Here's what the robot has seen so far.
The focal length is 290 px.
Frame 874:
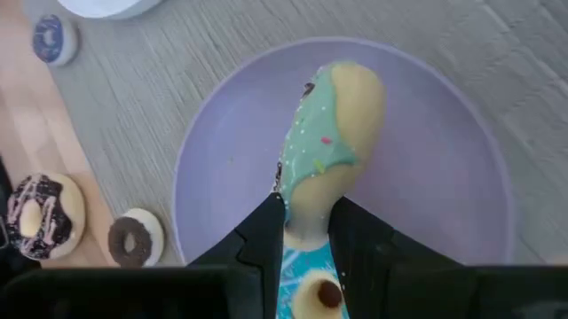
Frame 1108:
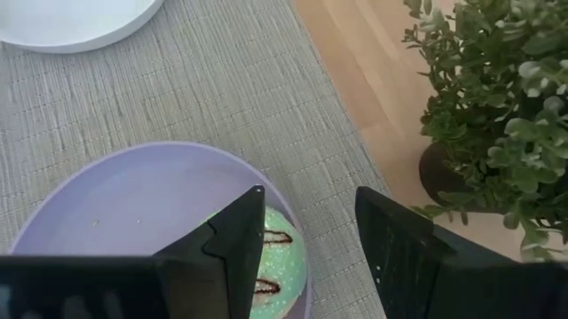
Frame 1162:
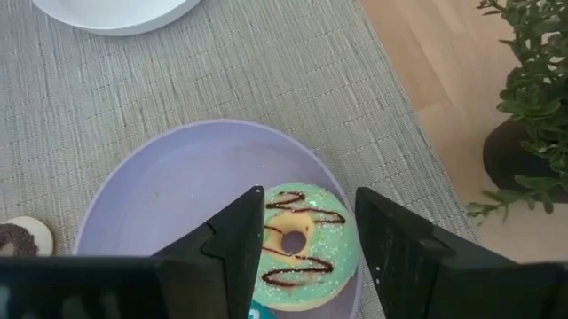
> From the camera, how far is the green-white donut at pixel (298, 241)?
19.1 cm.
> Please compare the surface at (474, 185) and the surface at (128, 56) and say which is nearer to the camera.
The surface at (474, 185).
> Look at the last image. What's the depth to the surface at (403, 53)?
26.2 cm.
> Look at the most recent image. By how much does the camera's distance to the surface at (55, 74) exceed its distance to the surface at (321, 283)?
10.3 cm.
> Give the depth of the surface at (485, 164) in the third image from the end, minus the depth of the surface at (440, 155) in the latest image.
-9.2 cm.
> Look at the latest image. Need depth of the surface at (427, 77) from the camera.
25.6 cm.
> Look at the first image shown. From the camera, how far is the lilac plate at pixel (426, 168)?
16.4 cm.
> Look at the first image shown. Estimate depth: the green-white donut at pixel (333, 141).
9.0 cm.
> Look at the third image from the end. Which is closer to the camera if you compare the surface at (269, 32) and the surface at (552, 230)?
The surface at (552, 230).
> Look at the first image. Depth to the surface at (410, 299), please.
5.0 cm.
